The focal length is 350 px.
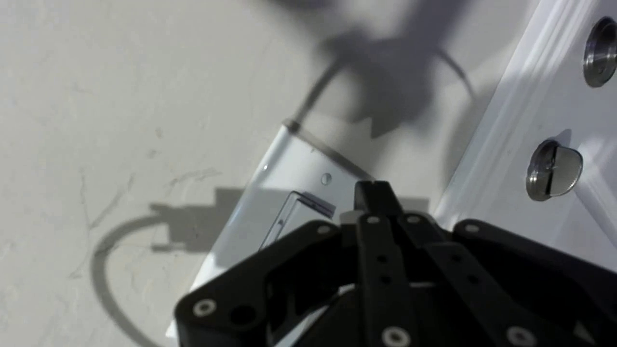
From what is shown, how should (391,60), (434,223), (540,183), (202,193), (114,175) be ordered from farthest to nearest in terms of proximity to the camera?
(540,183) > (391,60) > (202,193) > (114,175) > (434,223)

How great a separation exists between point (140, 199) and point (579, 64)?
0.412m

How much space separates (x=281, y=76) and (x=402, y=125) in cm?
9.4

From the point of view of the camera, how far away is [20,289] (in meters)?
0.147

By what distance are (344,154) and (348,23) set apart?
7.5cm

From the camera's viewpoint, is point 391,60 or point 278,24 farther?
point 391,60

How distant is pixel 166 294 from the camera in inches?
6.95

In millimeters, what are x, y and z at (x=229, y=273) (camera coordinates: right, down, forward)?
(-23, 28, 98)

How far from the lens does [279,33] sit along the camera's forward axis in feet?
0.596

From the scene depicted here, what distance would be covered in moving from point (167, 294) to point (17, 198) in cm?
7.7

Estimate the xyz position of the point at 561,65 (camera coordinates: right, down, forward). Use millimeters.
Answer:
(237, -103, 335)

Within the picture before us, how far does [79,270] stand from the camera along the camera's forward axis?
0.511ft

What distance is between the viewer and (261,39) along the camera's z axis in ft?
0.583

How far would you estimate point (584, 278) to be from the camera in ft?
0.316

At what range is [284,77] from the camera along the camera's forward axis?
0.615ft

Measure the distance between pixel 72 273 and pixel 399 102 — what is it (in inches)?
7.91

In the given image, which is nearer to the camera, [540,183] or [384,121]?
[384,121]

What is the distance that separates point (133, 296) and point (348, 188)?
0.128 meters

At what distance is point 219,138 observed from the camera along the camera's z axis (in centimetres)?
17.6

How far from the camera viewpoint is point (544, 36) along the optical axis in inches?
11.07

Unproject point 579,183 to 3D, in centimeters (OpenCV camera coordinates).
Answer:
(30.7, 1.0, 40.5)

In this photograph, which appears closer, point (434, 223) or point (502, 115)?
point (434, 223)

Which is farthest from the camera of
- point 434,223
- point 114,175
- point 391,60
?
point 391,60
